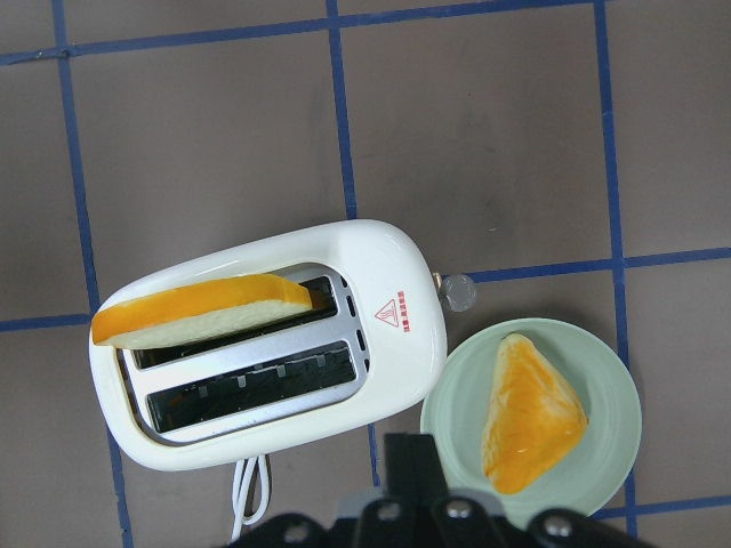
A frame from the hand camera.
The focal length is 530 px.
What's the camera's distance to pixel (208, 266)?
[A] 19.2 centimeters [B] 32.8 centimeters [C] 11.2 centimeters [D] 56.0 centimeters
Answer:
B
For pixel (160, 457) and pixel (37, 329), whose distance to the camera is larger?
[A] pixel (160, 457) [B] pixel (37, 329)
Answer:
B
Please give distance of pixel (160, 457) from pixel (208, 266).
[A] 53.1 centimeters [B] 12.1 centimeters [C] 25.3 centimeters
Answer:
B
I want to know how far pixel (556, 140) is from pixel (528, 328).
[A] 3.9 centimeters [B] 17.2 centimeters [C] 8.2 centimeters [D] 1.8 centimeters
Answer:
B
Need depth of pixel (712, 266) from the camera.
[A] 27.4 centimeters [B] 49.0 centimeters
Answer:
B
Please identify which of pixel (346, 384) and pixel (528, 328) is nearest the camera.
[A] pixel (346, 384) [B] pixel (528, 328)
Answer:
A
